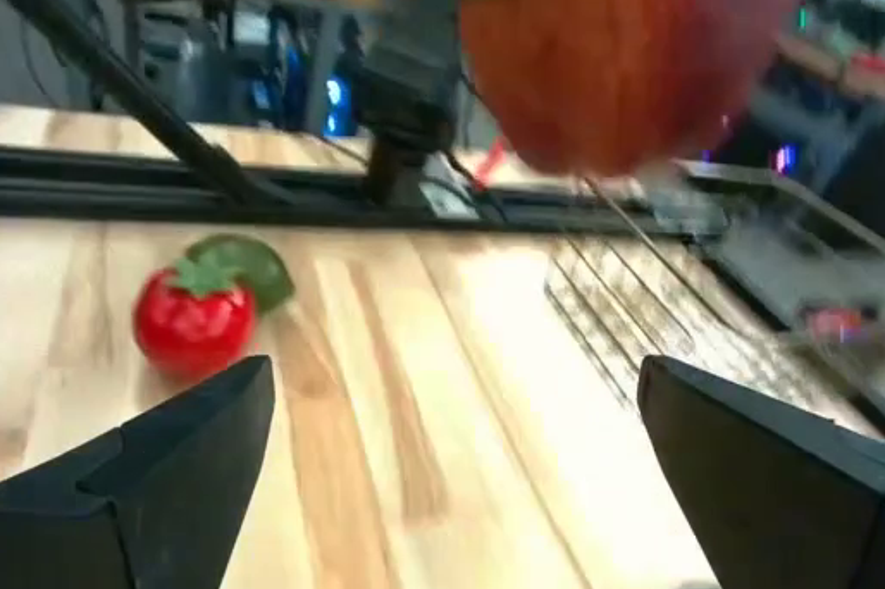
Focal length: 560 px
Is more or less of the dark red apple found on the photo's left half than on its right half? Format: JSON
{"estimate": "less"}

Suppose the picture is rotated 270 degrees counterclockwise. Is the dark red apple then in the bottom or top half? Format: JSON
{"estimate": "bottom"}

Would the tomato located at x=197, y=309 be cut away before the middle if you cropped the photo bit by bit from its right side? Format: JSON
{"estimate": "no"}

